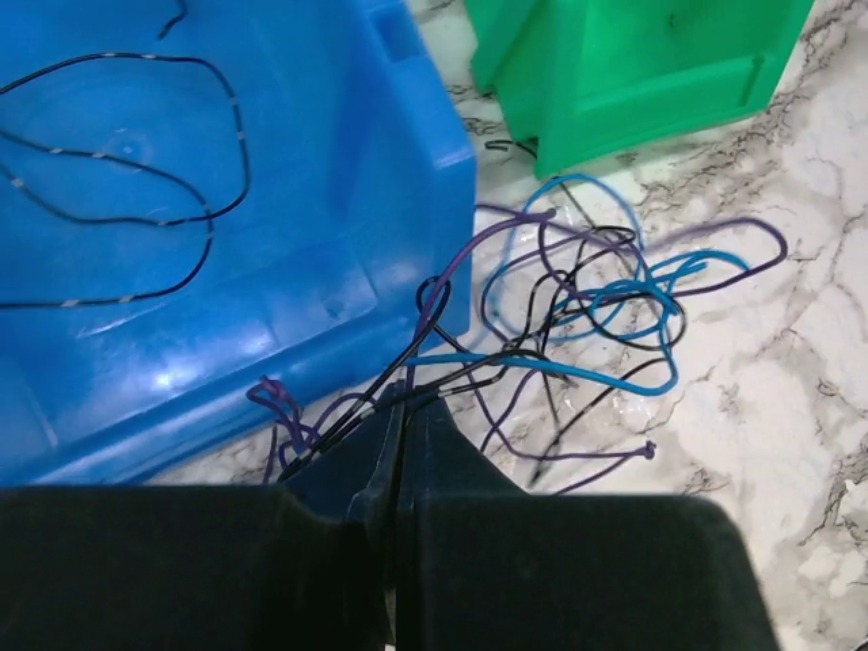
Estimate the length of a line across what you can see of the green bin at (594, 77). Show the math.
Real size ≈ 12.8 cm
Opposite edges: (480, 88), (773, 88)
Size in the image = 773 − 480 = 293 px
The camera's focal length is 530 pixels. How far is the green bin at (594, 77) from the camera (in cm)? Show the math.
Depth = focal length × real size ÷ size in the image = 530 × 12.8 ÷ 293 = 23.2 cm
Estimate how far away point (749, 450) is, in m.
0.258
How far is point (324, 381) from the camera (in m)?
0.197
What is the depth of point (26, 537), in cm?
3.1
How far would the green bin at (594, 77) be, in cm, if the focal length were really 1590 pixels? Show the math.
Depth = focal length × real size ÷ size in the image = 1590 × 12.8 ÷ 293 = 69.5 cm
